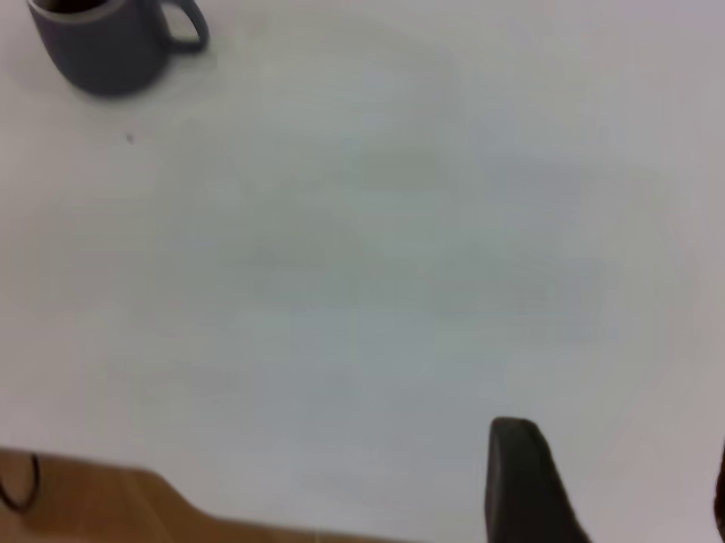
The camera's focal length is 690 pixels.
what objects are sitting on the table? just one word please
mug
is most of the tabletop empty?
yes, most of the tabletop is clear.
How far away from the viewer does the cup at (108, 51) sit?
around 52.3cm
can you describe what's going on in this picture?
a mostly bare, pale tabletop is seen from above, with a dark mug near the top left corner. dark gripper fingers poke in at the bottom right. past the table's edge at the bottom left there's a brownish surface with a thin dark loop on it.
